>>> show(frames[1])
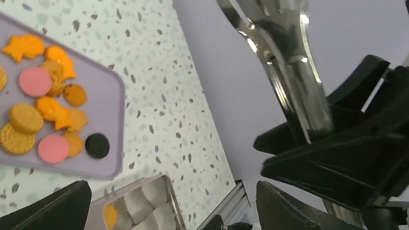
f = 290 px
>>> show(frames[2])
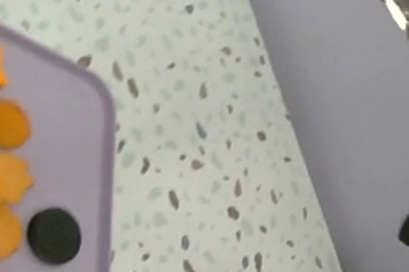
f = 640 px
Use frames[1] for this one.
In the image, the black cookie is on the left.
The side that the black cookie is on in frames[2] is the left.
